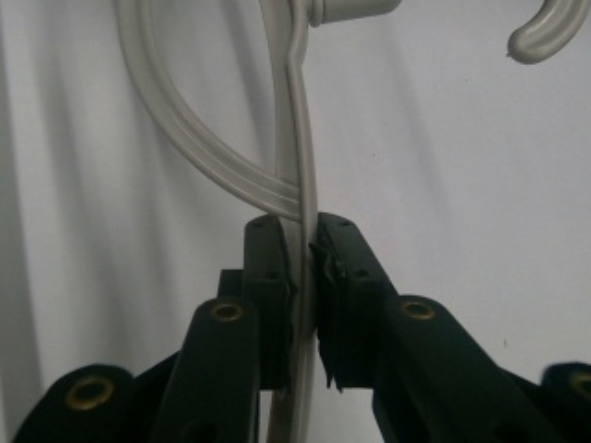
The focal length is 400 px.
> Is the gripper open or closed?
Closed on an object
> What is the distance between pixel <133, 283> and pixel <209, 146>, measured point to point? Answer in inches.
3.0 inches
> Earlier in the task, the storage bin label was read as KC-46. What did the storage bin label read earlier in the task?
The storage bin label read KC-46.
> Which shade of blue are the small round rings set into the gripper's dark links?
The rings aren't blue; they are a brassy gold colour.
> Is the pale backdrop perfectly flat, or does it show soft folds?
It shows soft folds, most clearly toward the left side.
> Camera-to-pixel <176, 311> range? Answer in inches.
5.6 inches
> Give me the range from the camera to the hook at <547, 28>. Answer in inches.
3.7 inches
